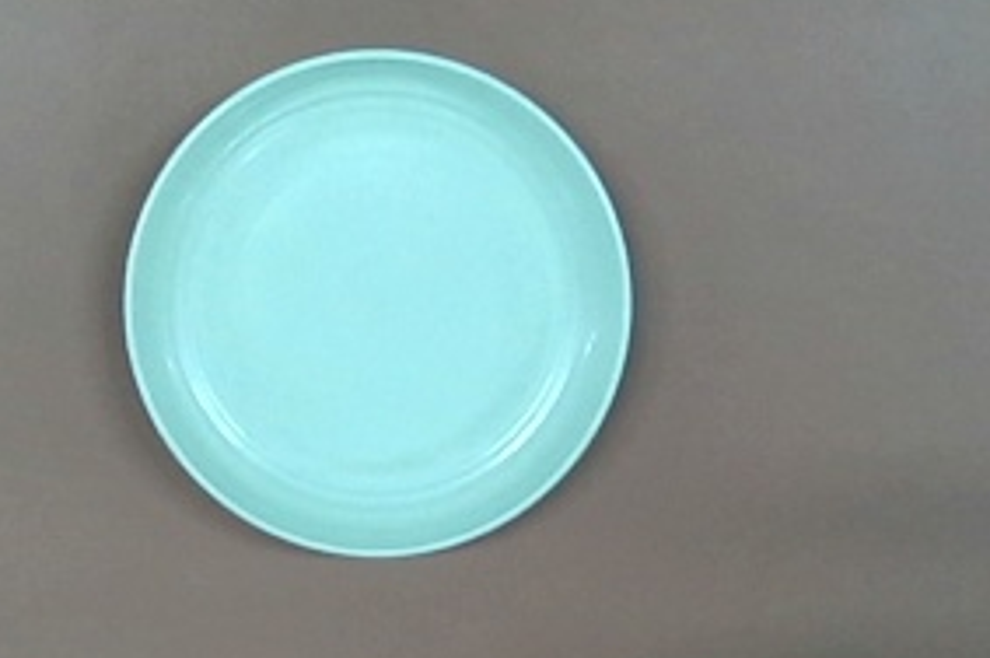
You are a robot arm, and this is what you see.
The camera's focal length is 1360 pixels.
Query: Could a parallel gripper set to 39 cm close around the blue plate? Answer yes or no.
Result: yes
Query: Looking at this photo, what's the depth of the blue plate?
Result: 55.2 cm
